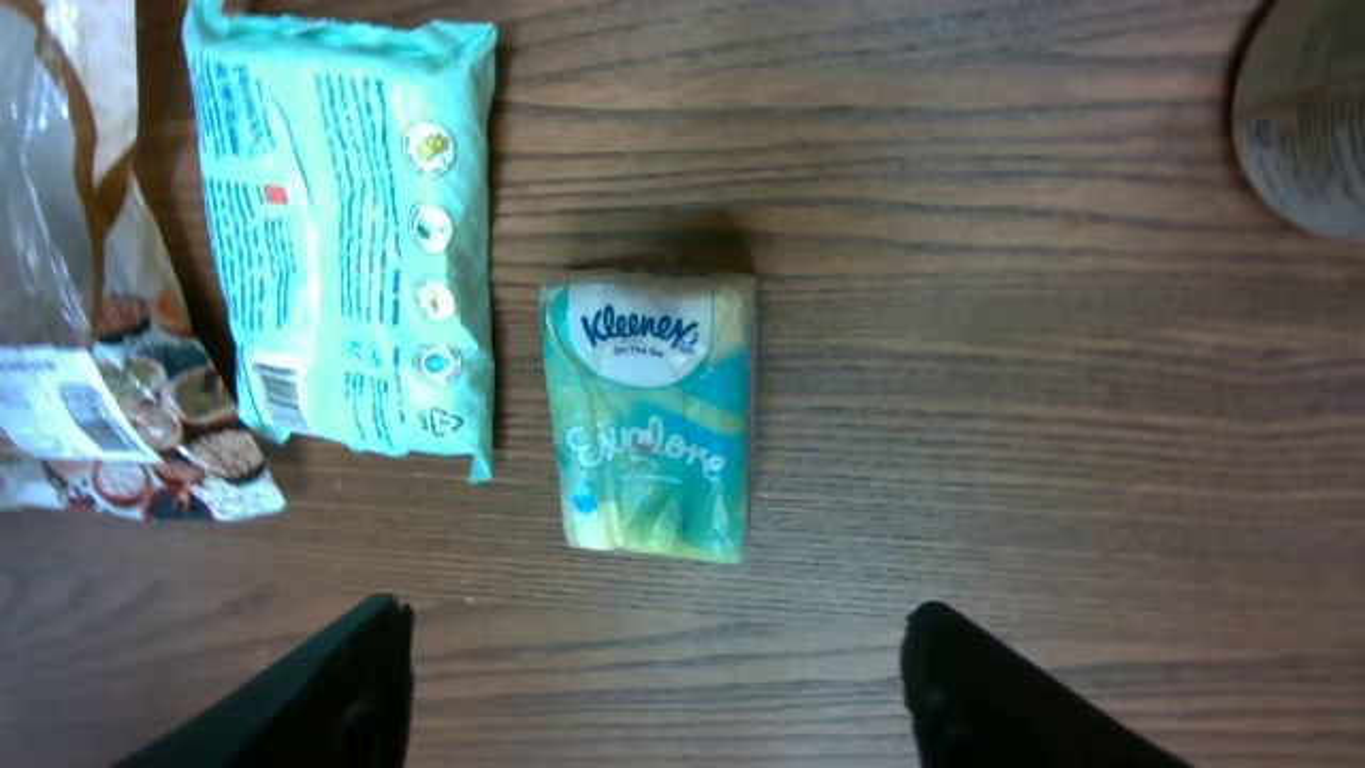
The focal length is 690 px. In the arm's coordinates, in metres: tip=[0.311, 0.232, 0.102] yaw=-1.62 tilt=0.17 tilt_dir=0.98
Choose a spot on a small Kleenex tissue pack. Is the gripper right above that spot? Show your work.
Small Kleenex tissue pack: at (651, 333)
Spot straight below the gripper: (726, 416)
Error right in the image ≈ -0.019 m
Error up in the image ≈ 0.019 m
Image right, in the arm's axes = (cos(yaw), sin(yaw)) = (cos(-1.62), sin(-1.62)) = (-0.049, -0.999)
Image up, in the arm's axes = (-sin(yaw), cos(yaw)) = (0.999, -0.049)
Move = error right * image right + error up * image up = -0.019 * (-0.049, -0.999) + 0.019 * (0.999, -0.049) = (0.020, 0.018) m
Target = tip + move = (0.311, 0.232) + (0.020, 0.018) = (0.331, 0.250) m
Distance to move = sqrt(0.020^2 + 0.018^2) = 0.027 m
Lined up (within 0.02 m)? 0.027 >= 0.02, so no
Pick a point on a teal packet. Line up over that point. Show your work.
Teal packet: at (338, 103)
Spot straight below the gripper: (726, 416)
Error right in the image ≈ -0.094 m
Error up in the image ≈ 0.071 m
Image right, in the arm's axes = (cos(yaw), sin(yaw)) = (cos(-1.62), sin(-1.62)) = (-0.049, -0.999)
Image up, in the arm's axes = (-sin(yaw), cos(yaw)) = (0.999, -0.049)
Move = error right * image right + error up * image up = -0.094 * (-0.049, -0.999) + 0.071 * (0.999, -0.049) = (0.076, 0.090) m
Target = tip + move = (0.311, 0.232) + (0.076, 0.090) = (0.387, 0.322) m
Distance to move = sqrt(0.076^2 + 0.090^2) = 0.118 m
Lined up already (within 0.02 m)? 0.118 >= 0.02, so no
